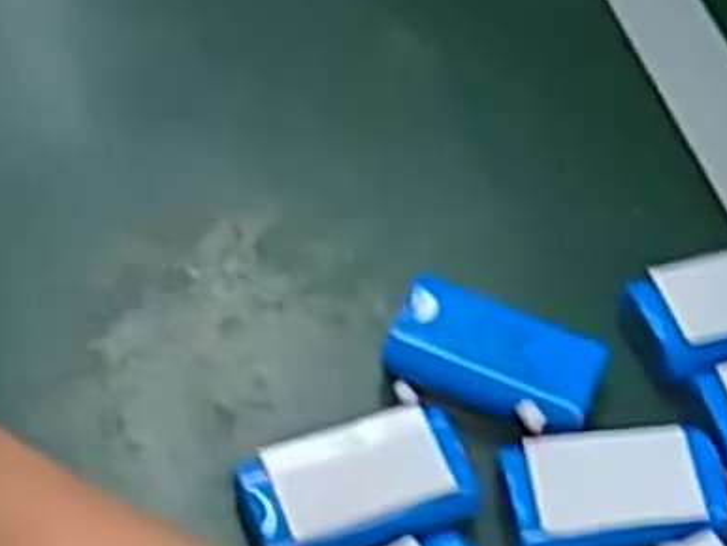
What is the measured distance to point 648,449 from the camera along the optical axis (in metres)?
0.42

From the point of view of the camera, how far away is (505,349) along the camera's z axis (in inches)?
16.93

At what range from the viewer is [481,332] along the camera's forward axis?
436mm

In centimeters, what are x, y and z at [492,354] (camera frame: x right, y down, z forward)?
(4.0, 2.5, 42.9)

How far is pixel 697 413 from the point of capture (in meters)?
0.43

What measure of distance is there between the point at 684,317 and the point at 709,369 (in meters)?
0.02

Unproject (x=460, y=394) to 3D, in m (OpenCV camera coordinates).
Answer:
(0.030, 0.038, 0.434)

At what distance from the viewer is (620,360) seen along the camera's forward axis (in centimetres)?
44.9

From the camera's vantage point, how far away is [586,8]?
0.60 m

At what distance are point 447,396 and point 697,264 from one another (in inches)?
3.79

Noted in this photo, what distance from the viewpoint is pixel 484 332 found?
43.6 centimetres

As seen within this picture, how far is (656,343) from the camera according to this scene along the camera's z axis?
1.450ft

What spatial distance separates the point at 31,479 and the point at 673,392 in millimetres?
228

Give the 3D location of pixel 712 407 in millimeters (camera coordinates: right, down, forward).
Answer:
(110, 42, 431)

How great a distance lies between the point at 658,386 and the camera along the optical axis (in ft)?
1.44
